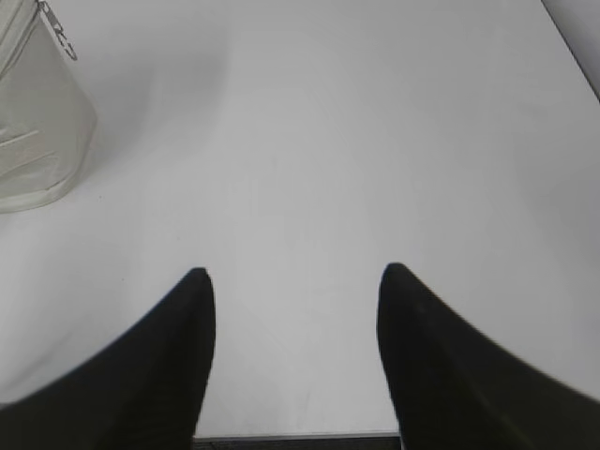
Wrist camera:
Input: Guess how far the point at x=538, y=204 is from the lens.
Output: 0.416m
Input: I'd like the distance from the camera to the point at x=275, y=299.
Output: 0.378m
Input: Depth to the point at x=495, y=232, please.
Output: 0.402m
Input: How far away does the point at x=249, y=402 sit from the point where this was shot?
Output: 0.333m
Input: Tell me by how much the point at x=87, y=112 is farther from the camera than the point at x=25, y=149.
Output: 0.081m
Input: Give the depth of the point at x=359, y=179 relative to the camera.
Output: 0.446m
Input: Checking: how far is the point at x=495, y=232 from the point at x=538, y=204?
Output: 0.053m
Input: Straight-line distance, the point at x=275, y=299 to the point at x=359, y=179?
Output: 0.146m
